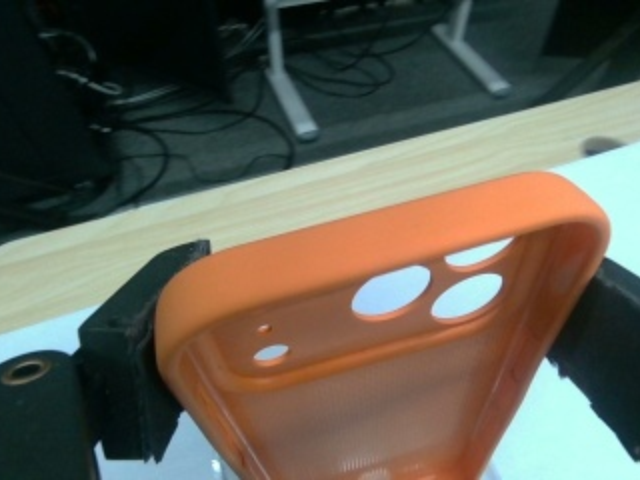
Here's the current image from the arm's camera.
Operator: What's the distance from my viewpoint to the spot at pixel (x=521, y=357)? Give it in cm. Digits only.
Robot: 9.3
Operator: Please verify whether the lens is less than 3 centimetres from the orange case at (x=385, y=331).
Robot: No
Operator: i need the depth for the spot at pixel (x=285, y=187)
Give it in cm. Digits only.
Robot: 38.7
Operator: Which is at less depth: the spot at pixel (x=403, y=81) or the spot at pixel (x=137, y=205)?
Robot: spot at pixel (x=137, y=205)
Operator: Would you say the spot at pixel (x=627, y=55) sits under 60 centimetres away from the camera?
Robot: No
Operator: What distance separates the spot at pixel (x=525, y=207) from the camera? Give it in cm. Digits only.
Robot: 5.9
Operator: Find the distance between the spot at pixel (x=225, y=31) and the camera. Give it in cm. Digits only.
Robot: 178.1
